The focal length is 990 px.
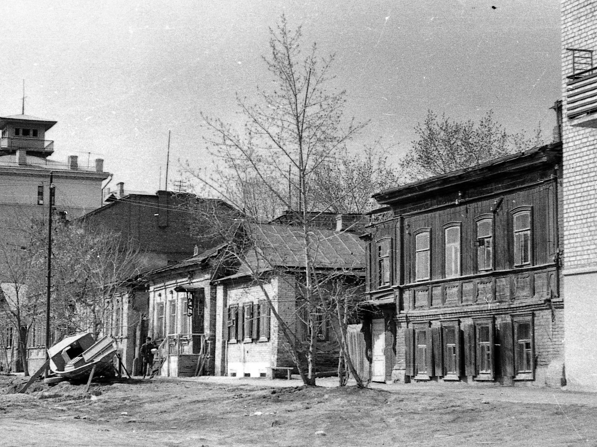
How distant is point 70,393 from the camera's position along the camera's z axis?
30.6 metres

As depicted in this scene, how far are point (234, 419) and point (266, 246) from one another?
13.1 metres

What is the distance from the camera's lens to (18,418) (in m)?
22.6

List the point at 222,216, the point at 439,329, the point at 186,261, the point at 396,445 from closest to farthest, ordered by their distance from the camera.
the point at 396,445
the point at 222,216
the point at 439,329
the point at 186,261

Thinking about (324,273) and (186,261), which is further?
(186,261)

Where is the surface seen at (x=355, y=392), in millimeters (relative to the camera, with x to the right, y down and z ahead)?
(1201, 3574, 20801)

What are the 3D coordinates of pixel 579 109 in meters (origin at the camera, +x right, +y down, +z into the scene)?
(6.25, -2.54, 22.42)

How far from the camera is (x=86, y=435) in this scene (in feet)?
57.8

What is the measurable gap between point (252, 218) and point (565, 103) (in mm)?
7737

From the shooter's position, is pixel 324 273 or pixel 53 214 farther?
pixel 53 214

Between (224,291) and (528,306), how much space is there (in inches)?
797

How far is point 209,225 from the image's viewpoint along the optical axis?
2395cm

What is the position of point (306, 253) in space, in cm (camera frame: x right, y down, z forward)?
(17, 68, 2243)

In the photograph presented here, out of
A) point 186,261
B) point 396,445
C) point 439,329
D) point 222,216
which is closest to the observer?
point 396,445

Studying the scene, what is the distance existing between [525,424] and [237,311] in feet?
91.0

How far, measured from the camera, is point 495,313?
27.3 metres

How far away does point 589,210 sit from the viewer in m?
22.8

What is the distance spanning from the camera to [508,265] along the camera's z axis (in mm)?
27025

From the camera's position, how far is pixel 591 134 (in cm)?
2288

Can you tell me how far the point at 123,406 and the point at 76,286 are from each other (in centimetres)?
2390

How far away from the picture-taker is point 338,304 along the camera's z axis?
23.0m

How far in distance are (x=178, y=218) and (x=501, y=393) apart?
141ft

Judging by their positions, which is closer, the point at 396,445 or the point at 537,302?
the point at 396,445
